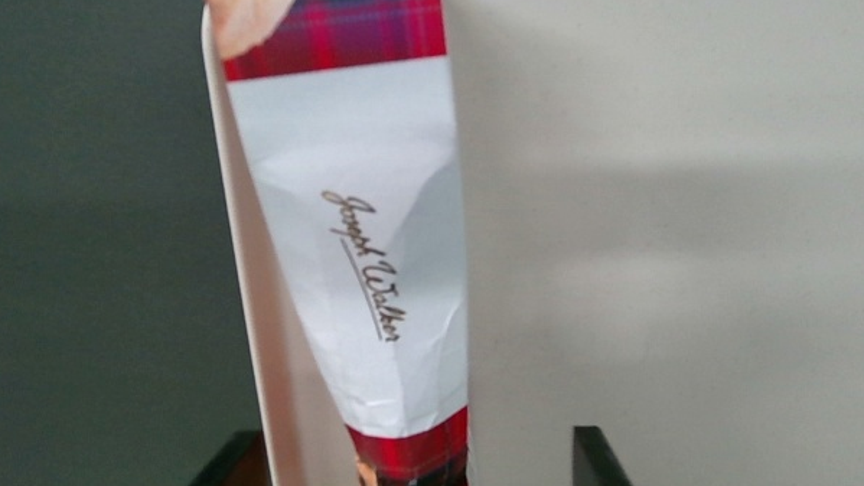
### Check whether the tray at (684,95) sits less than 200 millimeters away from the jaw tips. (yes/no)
yes

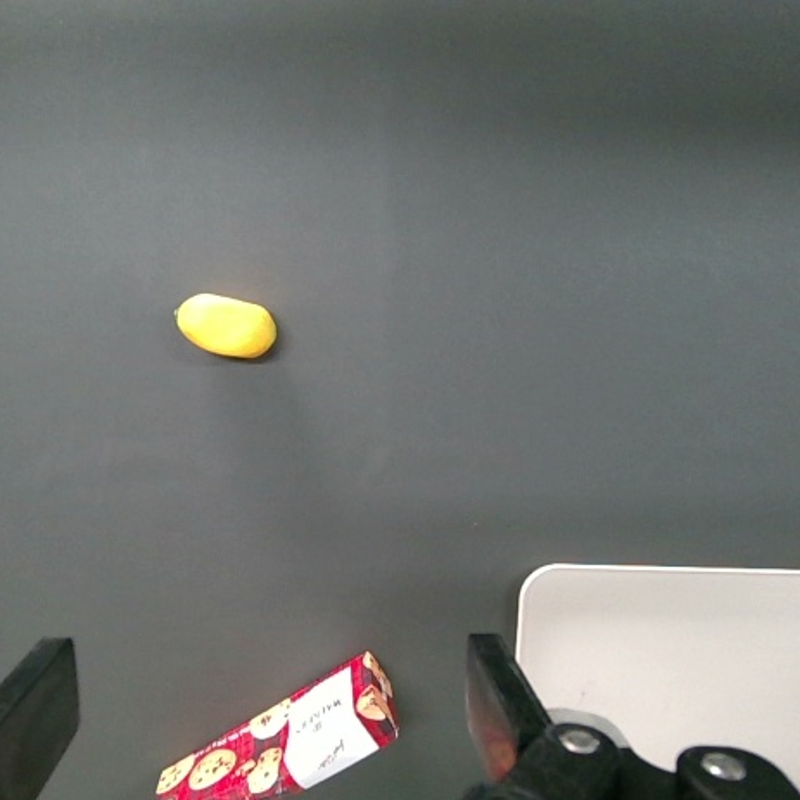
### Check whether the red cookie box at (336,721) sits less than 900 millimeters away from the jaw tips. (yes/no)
yes

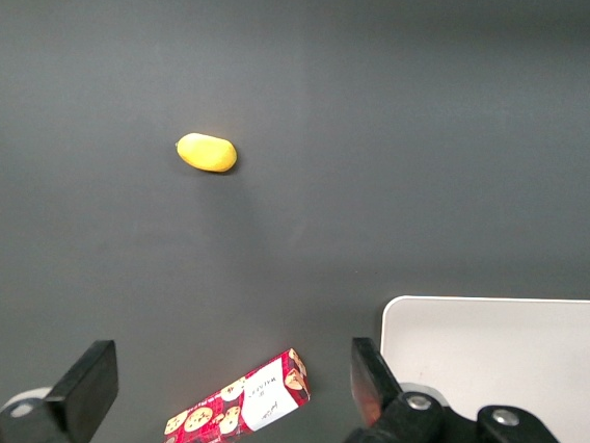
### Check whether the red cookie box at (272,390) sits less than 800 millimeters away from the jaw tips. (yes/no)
yes

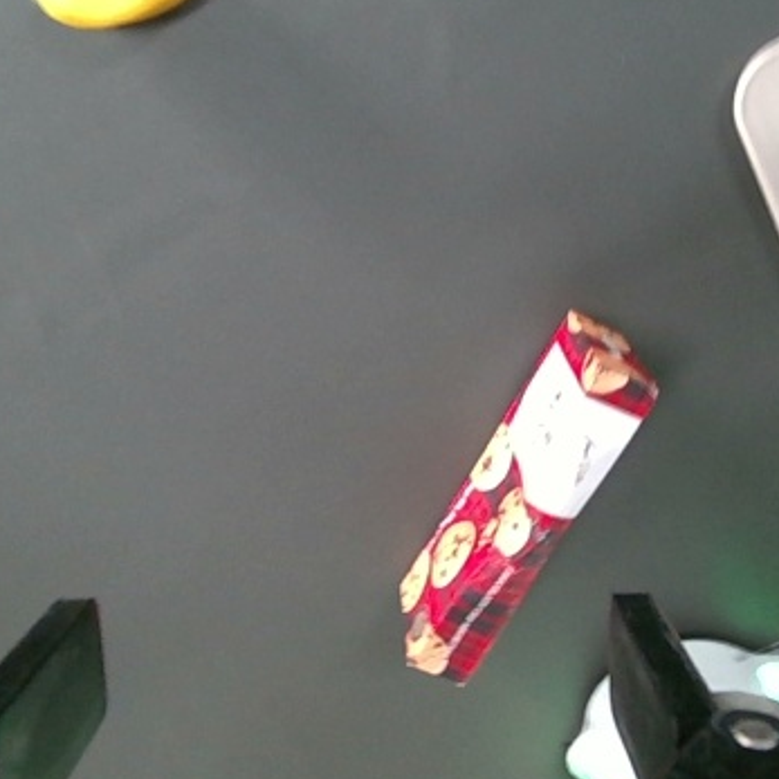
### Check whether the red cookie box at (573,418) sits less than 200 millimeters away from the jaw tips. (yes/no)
no

